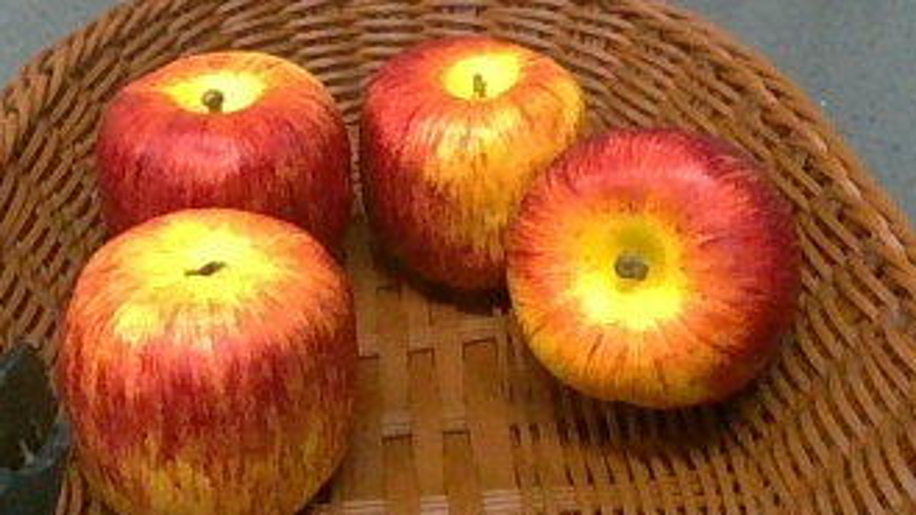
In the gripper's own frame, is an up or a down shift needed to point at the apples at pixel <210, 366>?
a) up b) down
b
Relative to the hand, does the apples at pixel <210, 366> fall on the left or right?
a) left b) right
a
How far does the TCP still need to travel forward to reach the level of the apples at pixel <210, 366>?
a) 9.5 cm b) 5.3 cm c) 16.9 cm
a
